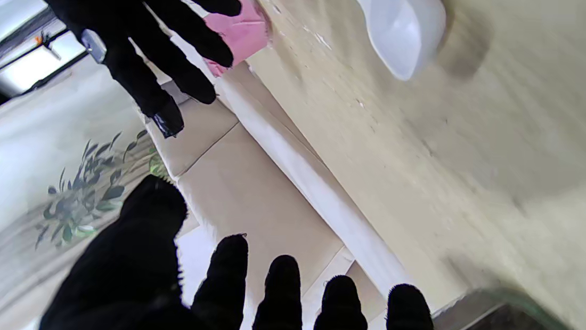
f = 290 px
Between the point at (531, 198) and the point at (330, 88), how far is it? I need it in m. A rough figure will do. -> 0.23 meters
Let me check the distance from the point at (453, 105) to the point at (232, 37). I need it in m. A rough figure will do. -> 0.31 meters
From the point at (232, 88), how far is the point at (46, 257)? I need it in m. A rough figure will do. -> 0.58 meters
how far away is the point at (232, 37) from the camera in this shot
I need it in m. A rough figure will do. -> 0.39 meters
